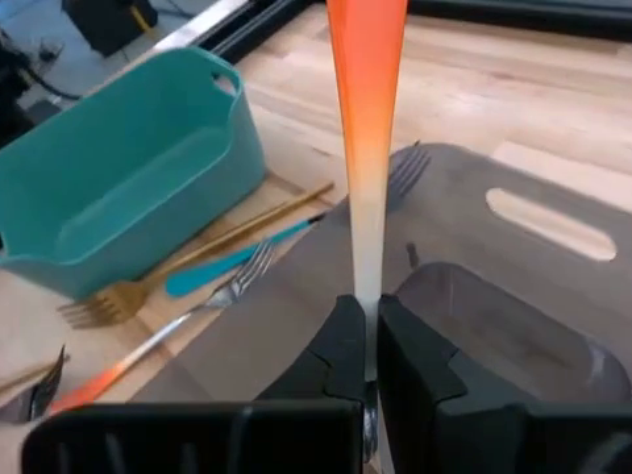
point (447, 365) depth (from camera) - 2.7 inches
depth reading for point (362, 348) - 3.0 inches
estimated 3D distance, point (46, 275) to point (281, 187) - 6.6 inches
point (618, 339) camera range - 7.8 inches
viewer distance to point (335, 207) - 12.2 inches
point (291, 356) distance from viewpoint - 9.7 inches
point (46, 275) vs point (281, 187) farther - Point (281, 187)
